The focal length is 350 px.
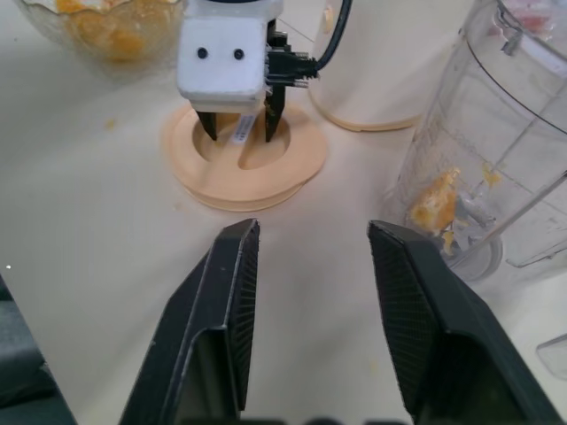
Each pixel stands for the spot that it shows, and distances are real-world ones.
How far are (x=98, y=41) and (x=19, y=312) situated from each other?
0.763 feet

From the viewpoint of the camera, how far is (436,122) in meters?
0.172

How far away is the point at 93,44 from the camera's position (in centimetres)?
30.7

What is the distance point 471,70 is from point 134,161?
0.255m

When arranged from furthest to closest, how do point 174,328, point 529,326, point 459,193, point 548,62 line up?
point 529,326, point 459,193, point 548,62, point 174,328

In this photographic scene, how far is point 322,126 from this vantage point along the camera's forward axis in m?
0.333

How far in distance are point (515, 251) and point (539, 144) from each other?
0.065 m

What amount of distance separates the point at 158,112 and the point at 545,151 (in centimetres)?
30.5

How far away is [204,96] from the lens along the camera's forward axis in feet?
0.586

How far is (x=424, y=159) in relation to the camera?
191mm

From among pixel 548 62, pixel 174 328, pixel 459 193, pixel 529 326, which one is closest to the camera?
pixel 174 328

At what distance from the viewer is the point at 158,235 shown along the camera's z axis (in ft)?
0.849

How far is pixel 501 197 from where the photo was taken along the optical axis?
0.151 metres

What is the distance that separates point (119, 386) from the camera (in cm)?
20.1

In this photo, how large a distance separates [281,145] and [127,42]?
177mm

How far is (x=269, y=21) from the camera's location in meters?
0.191

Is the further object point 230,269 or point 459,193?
point 459,193

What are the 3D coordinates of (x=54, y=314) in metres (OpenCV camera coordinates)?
(-0.144, 0.066, 0.221)

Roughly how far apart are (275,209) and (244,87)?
4.88 inches

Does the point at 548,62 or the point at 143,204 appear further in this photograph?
the point at 143,204

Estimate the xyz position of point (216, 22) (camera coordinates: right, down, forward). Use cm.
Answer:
(-3.2, -9.7, 17.7)

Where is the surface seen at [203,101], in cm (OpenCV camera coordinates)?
(-4.0, -5.8, 18.3)

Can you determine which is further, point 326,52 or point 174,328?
point 326,52
